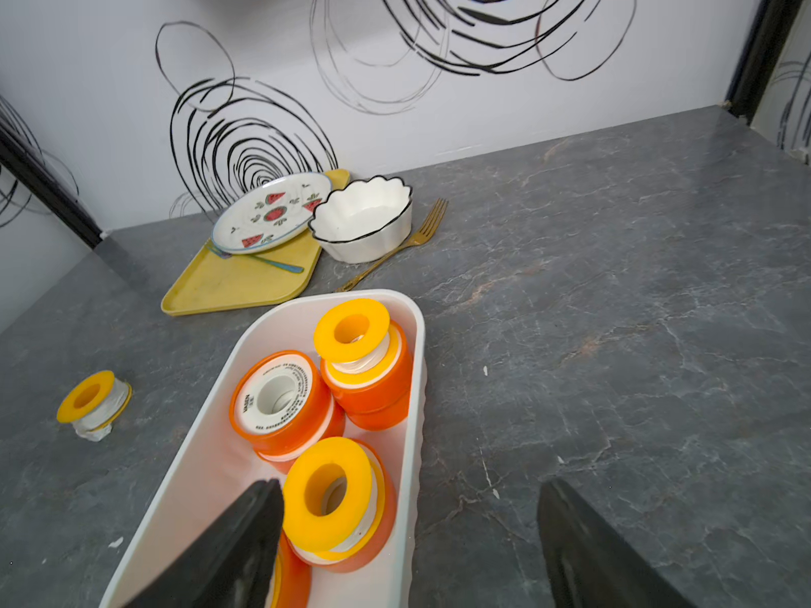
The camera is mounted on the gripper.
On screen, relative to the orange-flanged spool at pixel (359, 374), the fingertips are lower.
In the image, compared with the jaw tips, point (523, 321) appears higher.
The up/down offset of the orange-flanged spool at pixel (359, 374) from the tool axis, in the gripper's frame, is 62 mm down.
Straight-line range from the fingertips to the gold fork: 389 mm.
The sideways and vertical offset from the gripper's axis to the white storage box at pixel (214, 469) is 142 mm left and 123 mm down.
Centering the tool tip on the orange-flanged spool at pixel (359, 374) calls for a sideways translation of 37 mm left.
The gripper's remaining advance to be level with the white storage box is 106 mm.
